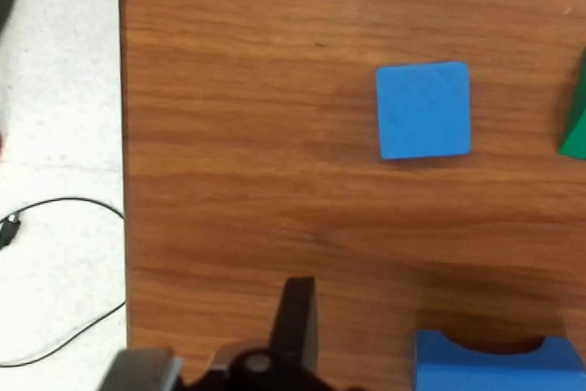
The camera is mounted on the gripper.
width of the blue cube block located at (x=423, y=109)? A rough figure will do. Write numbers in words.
Three centimetres.

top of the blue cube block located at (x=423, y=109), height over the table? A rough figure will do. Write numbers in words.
Three centimetres.

